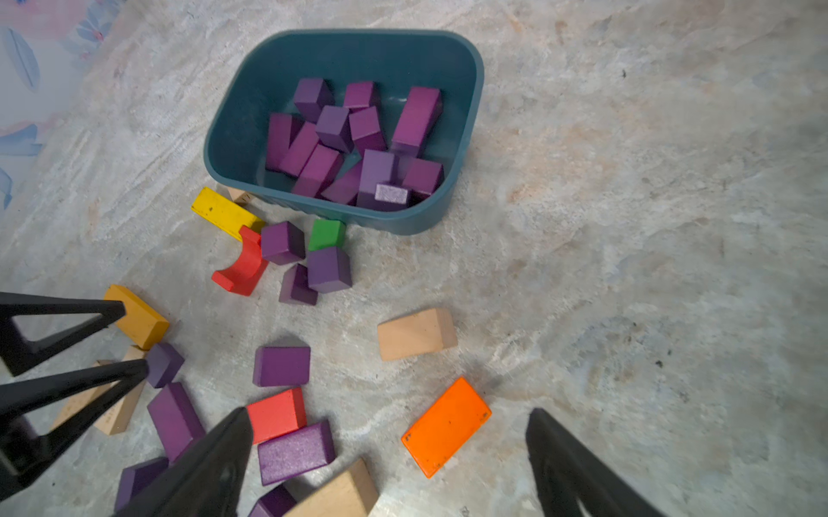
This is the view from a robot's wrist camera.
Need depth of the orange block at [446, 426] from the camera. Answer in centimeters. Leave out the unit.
20.9
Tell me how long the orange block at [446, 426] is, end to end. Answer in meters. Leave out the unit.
0.063
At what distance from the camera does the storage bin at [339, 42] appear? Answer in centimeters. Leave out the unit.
27.5
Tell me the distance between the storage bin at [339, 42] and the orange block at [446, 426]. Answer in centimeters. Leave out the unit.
32.3
